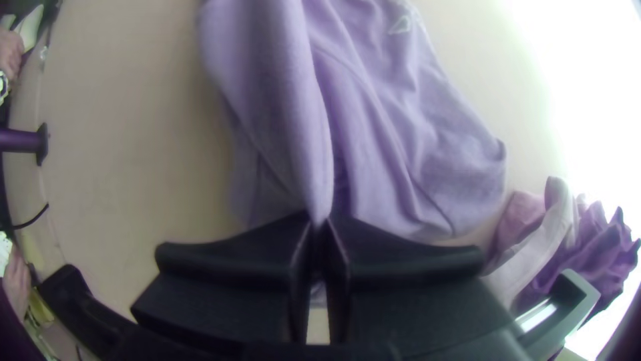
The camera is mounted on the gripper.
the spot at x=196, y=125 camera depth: 149 mm.
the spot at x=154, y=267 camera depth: 142 mm.
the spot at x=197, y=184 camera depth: 149 mm.
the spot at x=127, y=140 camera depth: 142 mm.
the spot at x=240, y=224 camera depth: 150 mm.
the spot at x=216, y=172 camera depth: 151 mm.
